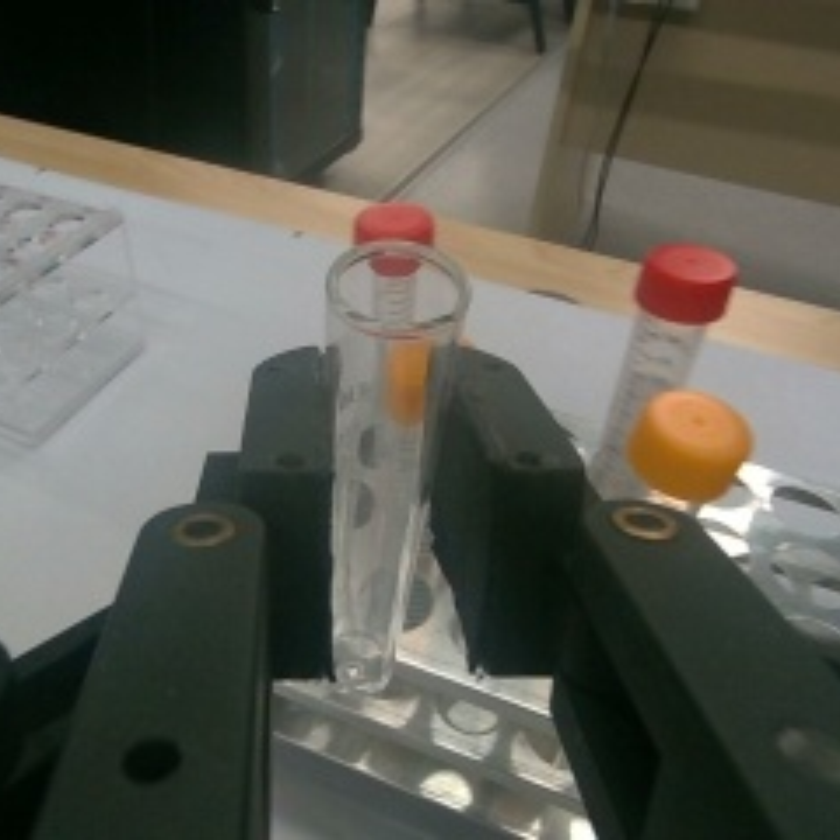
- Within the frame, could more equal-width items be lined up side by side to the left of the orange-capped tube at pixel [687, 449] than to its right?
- Yes
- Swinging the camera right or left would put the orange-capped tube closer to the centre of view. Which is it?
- Right
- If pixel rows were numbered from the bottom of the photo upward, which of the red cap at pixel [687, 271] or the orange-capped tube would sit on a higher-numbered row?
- The red cap
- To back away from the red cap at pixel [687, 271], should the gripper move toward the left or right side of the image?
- Left
